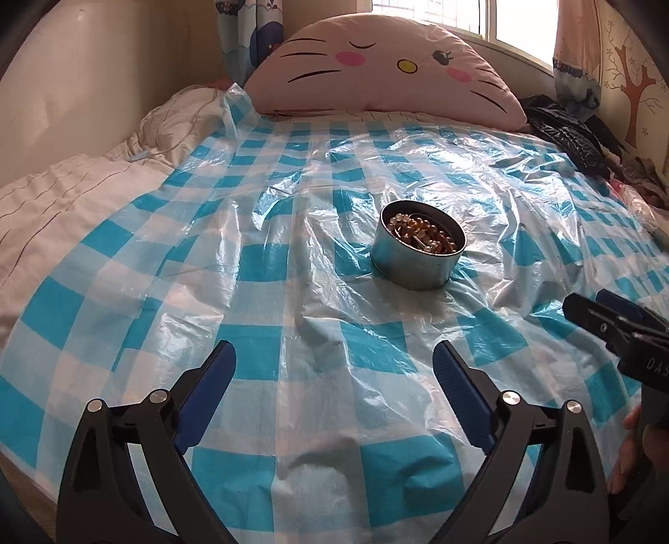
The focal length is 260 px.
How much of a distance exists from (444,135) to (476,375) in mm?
786

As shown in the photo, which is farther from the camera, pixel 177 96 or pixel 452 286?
pixel 177 96

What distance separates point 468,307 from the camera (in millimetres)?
226

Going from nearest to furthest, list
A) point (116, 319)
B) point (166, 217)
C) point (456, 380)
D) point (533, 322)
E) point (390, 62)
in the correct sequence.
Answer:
point (456, 380), point (116, 319), point (533, 322), point (166, 217), point (390, 62)

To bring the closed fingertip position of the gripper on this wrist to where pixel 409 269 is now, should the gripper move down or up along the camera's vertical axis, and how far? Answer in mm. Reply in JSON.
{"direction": "up", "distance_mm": 38}

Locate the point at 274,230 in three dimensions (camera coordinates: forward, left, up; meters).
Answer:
(0.312, 0.072, 0.052)

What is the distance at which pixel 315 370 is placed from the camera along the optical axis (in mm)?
180

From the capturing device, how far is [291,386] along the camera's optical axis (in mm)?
171

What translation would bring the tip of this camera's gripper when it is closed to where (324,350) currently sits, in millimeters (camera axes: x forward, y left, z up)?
(58, 6, -24)

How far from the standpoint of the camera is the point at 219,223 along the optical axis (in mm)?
301

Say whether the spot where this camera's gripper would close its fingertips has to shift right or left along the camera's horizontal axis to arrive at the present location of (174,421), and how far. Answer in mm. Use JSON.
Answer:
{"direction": "left", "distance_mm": 51}

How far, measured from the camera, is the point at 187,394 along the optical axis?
2.83 inches

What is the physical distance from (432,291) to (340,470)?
0.19 meters

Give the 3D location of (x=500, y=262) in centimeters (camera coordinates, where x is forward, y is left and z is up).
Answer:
(26.8, -20.6, 1.3)

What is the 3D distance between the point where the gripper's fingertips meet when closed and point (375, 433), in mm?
64

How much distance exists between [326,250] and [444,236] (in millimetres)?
135

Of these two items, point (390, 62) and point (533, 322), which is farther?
point (390, 62)

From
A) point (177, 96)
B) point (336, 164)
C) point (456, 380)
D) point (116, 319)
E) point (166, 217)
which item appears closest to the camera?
point (456, 380)

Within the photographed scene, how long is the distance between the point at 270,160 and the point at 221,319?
1.322 feet

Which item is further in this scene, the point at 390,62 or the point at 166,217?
the point at 390,62

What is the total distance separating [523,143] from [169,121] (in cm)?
113.2

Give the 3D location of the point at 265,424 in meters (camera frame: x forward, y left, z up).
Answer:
(0.147, 0.045, -0.101)

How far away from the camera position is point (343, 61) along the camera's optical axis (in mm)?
652

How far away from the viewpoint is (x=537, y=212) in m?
0.31

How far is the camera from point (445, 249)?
10.29 inches

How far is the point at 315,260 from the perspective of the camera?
0.27m

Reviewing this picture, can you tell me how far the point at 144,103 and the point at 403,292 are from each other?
3.264 feet
